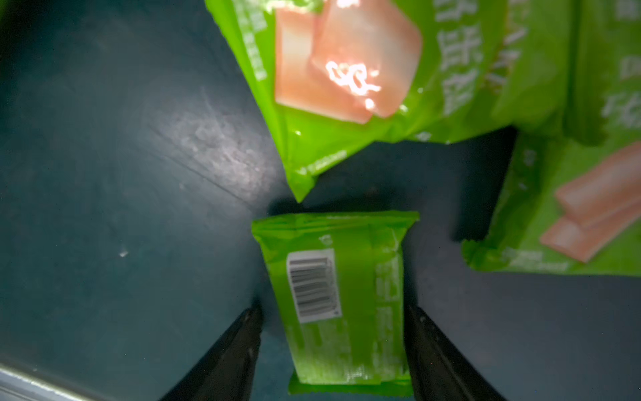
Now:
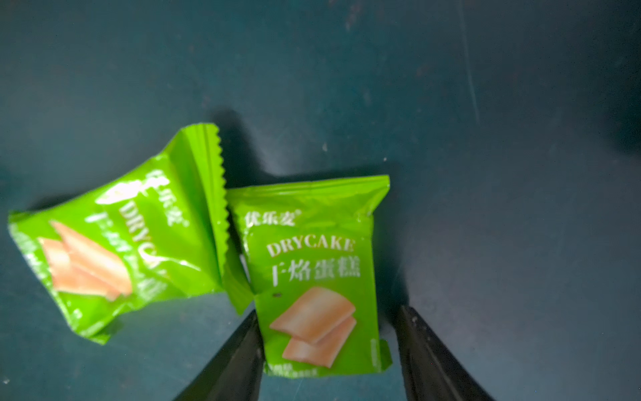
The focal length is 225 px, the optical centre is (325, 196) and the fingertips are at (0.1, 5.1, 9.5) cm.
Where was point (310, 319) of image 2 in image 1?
[602, 191]
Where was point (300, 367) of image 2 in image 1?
[551, 258]
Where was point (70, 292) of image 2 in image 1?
[295, 108]
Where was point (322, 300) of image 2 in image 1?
[634, 166]
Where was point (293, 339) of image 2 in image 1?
[564, 218]
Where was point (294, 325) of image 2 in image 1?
[578, 197]
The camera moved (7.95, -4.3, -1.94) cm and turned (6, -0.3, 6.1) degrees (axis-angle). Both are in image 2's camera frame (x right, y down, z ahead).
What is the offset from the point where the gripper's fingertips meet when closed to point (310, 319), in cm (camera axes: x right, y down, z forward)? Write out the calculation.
Same point in image 1: (602, 191)
Lens distortion: small
With the camera's turn undone = (602, 191) rotated by (-6, 0.3, -6.1) degrees = (603, 185)
Parallax in x = 603 - 310 = 293 px
Pixels from centre = 603 - 325 = 278 px
Depth = (focal length * move right - pixels from centre * move ahead) / parallax = (225 * 7.95 - 278 * (-1.94)) / 293 = (1788.75 - (-539.32)) / 293 = 2328.07 / 293 = 7.9 cm
Right of the camera ~ -0.5 cm
Down from the camera ~ 4.1 cm
From the fingertips = (right, down, depth) - fingertips = (-0.5, 4.1, 7.9) - (0.1, 5.1, 9.5) = (-0.6, -1.0, -1.6) cm
Between the fingers? maybe
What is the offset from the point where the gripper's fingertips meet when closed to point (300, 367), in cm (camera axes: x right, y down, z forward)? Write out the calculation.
Same point in image 1: (551, 258)
Lens distortion: small
With the camera's turn undone = (551, 258) rotated by (-6, 0.3, -6.1) degrees = (567, 259)
Parallax in x = 567 - 300 = 267 px
Pixels from centre = 567 - 325 = 242 px
Depth = (focal length * move right - pixels from centre * move ahead) / parallax = (225 * 7.95 - 242 * (-1.94)) / 267 = (1788.75 - (-469.48)) / 267 = 2258.23 / 267 = 8.5 cm
Right of the camera ~ -0.9 cm
Down from the camera ~ 6.0 cm
From the fingertips = (right, down, depth) - fingertips = (-0.9, 6.0, 8.5) - (0.1, 5.1, 9.5) = (-1.0, 0.9, -1.0) cm
Between the fingers? yes
